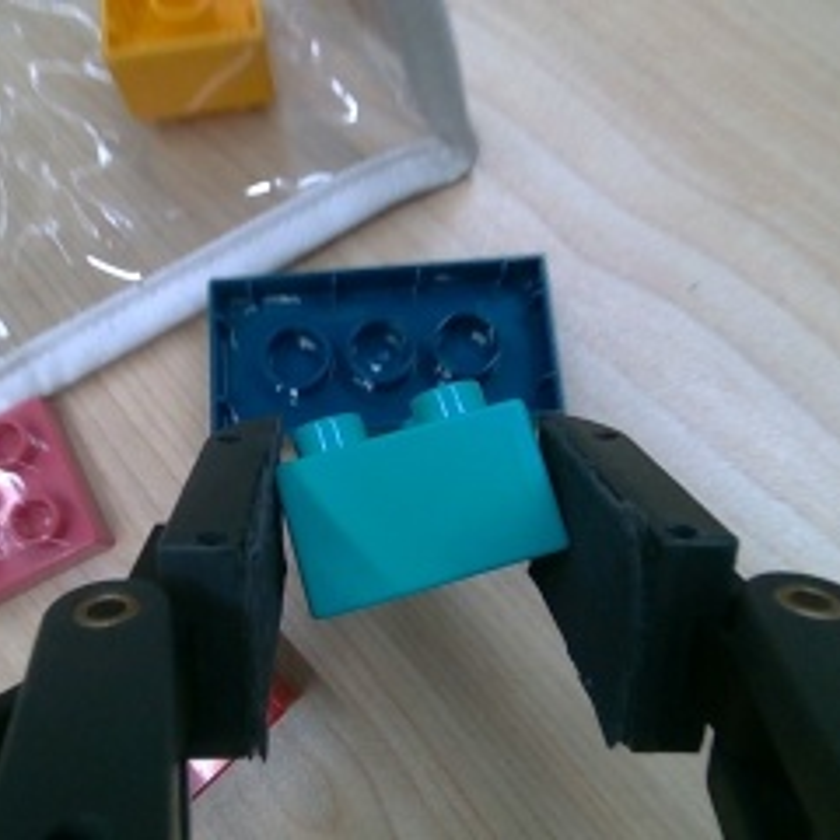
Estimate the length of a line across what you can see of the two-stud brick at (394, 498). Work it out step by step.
Real size: about 3.1 cm
Edges: (290, 528), (540, 458)
Size in the image = sqrt((540 - 290)^2 + (528 - 458)^2) = 260 px
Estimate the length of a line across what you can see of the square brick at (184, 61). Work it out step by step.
Real size: about 3.1 cm
Edges: (106, 61), (267, 61)
Size in the image = 267 - 106 = 161 px
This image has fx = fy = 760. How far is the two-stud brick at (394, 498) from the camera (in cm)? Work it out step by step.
Depth = focal length * real size / size in the image = 760 * 3.1 / 260 = 9.1 cm
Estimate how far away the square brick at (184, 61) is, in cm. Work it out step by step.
Depth = focal length * real size / size in the image = 760 * 3.1 / 161 = 14.6 cm
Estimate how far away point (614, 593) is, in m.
0.077
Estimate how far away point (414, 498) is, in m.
0.089
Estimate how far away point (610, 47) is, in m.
0.169
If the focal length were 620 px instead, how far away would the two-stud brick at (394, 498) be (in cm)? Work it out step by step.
Depth = focal length * real size / size in the image = 620 * 3.1 / 260 = 7.4 cm
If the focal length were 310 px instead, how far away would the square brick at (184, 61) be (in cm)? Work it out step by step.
Depth = focal length * real size / size in the image = 310 * 3.1 / 161 = 6.0 cm
